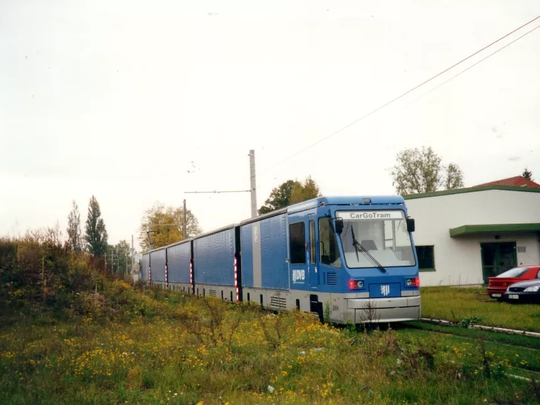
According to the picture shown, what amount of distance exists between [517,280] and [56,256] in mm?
17650

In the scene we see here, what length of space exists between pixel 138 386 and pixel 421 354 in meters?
4.04

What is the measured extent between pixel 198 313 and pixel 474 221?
21.5 meters

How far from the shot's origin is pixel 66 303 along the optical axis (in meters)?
18.6

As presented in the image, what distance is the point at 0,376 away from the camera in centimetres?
877

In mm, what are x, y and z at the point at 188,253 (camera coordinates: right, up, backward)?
(-5056, -3174, -34566)

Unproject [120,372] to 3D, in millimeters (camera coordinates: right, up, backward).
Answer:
(-2305, -2616, -8613)

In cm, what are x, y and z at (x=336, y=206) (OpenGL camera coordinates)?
(161, -10, -1348)

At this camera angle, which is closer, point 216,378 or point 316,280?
point 216,378

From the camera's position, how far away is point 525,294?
58.5 feet

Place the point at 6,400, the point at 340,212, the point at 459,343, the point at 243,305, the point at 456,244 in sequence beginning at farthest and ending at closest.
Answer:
the point at 456,244, the point at 243,305, the point at 340,212, the point at 459,343, the point at 6,400

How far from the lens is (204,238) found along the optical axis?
96.7 feet

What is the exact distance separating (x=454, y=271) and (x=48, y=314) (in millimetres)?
24247

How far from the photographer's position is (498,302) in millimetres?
19311

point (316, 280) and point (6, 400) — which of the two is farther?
point (316, 280)

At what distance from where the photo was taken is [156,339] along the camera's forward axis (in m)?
11.7

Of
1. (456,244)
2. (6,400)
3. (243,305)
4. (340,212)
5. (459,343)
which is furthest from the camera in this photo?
(456,244)

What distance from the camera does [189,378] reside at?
315 inches

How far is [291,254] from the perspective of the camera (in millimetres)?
15937

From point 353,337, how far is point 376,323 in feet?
10.9

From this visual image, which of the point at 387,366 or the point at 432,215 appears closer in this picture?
the point at 387,366

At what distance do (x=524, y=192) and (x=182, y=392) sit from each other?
106ft

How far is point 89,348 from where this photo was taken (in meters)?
10.9
